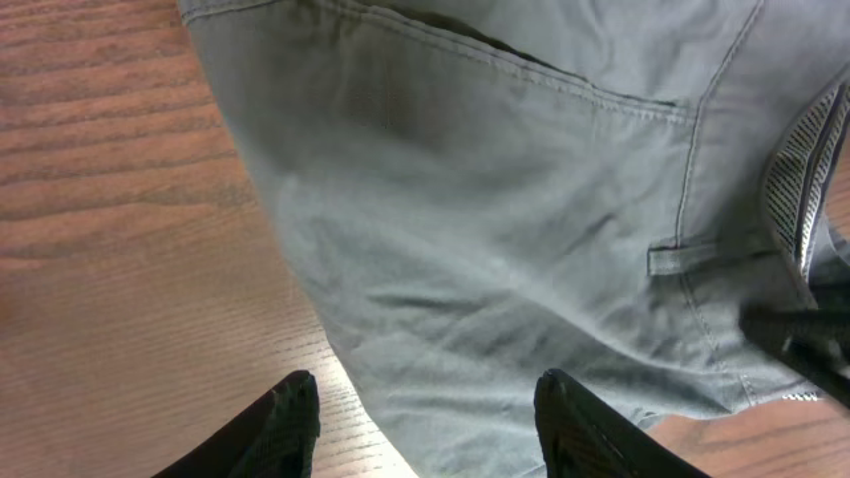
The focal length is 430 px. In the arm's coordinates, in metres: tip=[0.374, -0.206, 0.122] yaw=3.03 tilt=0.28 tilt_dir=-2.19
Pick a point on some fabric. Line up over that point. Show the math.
Fabric: at (446, 181)
Where the gripper would land: (396, 274)
Error right in the picture ≈ 0.022 m
Error up in the picture ≈ 0.039 m
Picture right, in the arm's axes = (cos(yaw), sin(yaw)) = (cos(3.03), sin(3.03)) = (-0.994, 0.111)
Picture up, in the arm's axes = (-sin(yaw), cos(yaw)) = (-0.111, -0.994)
Move = error right × picture right + error up × picture up = 0.022 × (-0.994, 0.111) + 0.039 × (-0.111, -0.994) = (-0.026, -0.036) m
New position = tip + move = (0.374, -0.206) + (-0.026, -0.036) = (0.348, -0.242) m
Distance to move = √((-0.026)² + (-0.036)²) = 0.044 m
Lined up before the move (within 0.02 m)? 0.044 ≥ 0.02, so no
